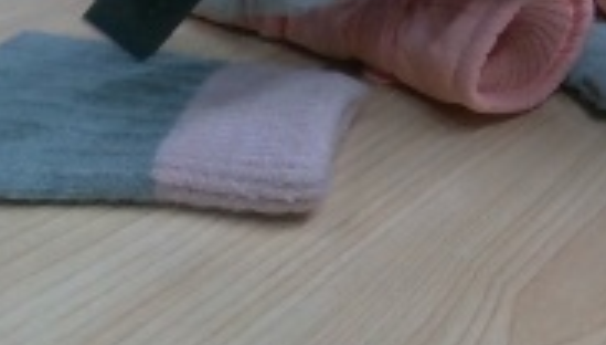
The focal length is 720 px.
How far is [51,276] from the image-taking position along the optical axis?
189 mm

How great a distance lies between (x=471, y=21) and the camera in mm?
257

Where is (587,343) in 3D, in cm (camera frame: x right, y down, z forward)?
(7.0, 4.3, 18.2)

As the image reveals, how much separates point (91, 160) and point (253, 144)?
5.1cm

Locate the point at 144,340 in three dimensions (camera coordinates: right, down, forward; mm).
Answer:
(-39, 41, 172)

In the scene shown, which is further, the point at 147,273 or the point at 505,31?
the point at 505,31

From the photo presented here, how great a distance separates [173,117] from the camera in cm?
24.3

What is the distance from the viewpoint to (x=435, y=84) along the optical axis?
0.881ft

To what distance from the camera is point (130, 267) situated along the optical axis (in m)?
0.195

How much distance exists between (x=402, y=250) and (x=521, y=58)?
0.111 m

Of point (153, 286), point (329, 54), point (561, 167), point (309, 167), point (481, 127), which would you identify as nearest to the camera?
point (153, 286)

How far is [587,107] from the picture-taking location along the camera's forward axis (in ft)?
0.959

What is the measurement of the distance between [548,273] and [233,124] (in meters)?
0.106

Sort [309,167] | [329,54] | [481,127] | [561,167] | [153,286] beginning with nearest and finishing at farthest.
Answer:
[153,286]
[309,167]
[561,167]
[481,127]
[329,54]

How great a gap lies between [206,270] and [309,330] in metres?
0.035

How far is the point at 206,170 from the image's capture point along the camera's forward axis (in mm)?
218

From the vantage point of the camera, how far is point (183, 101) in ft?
0.834

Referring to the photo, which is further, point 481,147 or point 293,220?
point 481,147

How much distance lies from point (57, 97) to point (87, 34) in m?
0.085

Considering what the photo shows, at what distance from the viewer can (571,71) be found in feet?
0.985

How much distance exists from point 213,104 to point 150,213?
5.2cm

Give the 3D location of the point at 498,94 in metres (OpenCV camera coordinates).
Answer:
(0.069, -0.027, 0.267)

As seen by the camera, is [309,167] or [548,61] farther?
[548,61]
